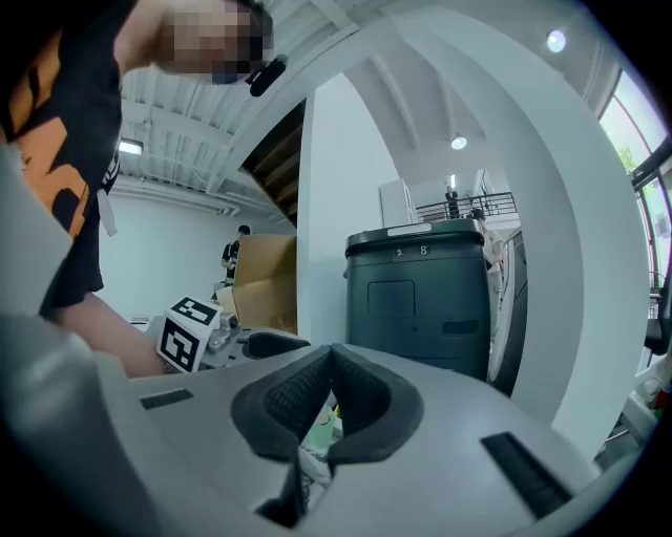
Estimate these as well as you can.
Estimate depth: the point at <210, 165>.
Close to 1832 millimeters.
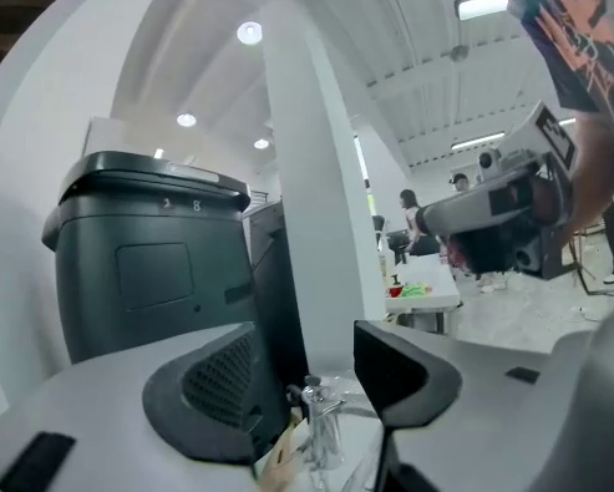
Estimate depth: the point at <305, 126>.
Close to 570 millimeters.
